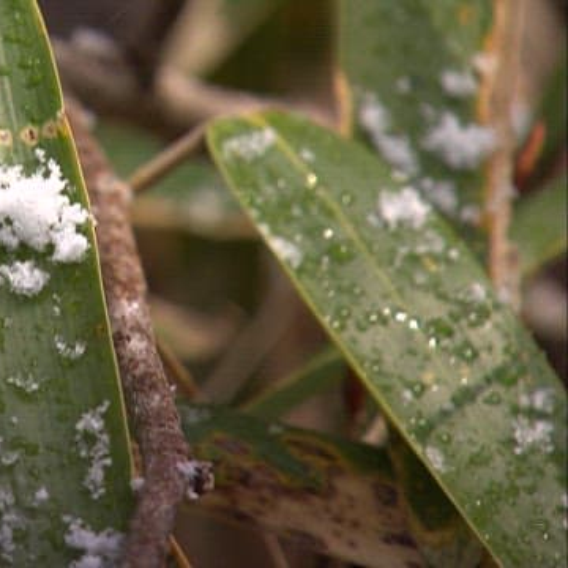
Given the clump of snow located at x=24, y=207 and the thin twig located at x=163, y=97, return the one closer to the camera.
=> The clump of snow
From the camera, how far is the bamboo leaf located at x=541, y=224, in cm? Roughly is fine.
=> 45 centimeters
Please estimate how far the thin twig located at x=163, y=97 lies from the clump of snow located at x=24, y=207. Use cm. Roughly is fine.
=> 23 centimeters
